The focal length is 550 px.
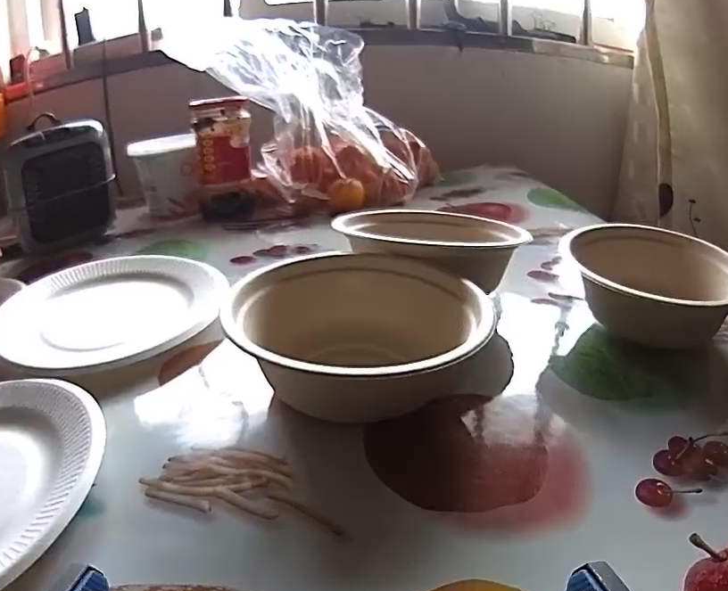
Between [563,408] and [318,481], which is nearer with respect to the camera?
[318,481]

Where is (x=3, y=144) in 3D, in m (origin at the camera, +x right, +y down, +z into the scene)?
(-0.599, -0.291, 0.768)

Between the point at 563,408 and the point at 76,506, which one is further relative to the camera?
the point at 563,408

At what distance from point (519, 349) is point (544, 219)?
10.72 inches

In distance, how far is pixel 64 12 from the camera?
2.413 feet

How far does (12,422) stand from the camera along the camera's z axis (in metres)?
0.25

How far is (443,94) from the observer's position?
80.0cm

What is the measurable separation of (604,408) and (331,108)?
48.8 centimetres

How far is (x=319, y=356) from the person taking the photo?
301 mm

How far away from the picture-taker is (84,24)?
2.507 ft

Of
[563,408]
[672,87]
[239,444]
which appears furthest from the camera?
[672,87]

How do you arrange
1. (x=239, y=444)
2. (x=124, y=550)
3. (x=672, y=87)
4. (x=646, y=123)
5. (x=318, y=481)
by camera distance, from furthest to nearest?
(x=646, y=123), (x=672, y=87), (x=239, y=444), (x=318, y=481), (x=124, y=550)

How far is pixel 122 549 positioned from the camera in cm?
17.7

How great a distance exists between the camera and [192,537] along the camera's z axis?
0.18 m

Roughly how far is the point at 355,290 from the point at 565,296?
16.6 cm

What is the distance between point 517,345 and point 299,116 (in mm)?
407

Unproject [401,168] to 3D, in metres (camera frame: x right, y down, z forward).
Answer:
(0.044, -0.147, 0.618)

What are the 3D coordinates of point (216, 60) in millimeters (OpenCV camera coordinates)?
(-170, -293, 608)

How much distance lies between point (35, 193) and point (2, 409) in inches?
12.62

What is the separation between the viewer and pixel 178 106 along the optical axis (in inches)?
31.76

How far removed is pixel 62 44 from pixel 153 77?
187mm

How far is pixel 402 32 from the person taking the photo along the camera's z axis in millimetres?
779
